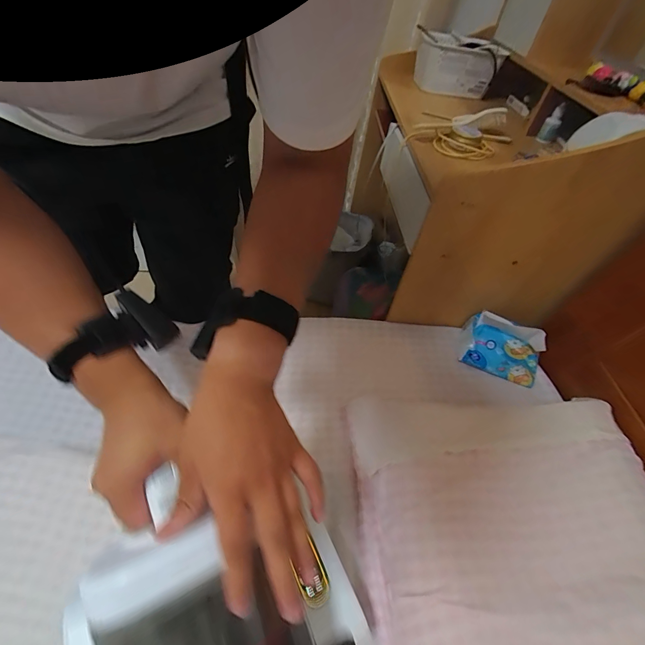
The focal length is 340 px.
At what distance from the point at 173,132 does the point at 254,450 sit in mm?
412

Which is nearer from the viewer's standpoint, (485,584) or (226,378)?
(226,378)

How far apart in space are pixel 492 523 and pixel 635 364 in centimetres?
37.6

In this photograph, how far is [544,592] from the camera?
35.4cm

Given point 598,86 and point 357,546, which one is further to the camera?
point 598,86

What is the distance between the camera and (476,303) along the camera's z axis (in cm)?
64.9

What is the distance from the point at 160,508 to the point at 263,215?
269mm

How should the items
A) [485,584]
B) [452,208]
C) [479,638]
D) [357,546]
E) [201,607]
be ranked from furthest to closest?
[452,208] > [357,546] > [485,584] > [479,638] > [201,607]

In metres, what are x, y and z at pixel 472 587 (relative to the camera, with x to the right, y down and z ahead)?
(0.156, 0.274, 0.349)

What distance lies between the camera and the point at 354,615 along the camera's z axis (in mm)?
357

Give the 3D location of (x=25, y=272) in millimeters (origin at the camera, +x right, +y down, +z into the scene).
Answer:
(-241, -41, 273)

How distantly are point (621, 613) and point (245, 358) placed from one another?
0.451m

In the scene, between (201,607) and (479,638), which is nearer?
(201,607)

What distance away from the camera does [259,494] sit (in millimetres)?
243

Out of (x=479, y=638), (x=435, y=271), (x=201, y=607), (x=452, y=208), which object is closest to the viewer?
(x=201, y=607)

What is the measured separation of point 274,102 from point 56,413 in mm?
532

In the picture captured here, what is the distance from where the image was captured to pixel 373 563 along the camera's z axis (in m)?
0.421

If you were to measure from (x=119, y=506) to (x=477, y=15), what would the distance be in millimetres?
1281

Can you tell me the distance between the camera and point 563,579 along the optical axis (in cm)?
36.0

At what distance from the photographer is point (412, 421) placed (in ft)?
1.609

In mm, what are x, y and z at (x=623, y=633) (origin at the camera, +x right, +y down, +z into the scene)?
(294, 304, 329)

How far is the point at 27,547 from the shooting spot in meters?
0.407

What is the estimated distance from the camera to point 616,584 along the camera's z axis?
1.145ft
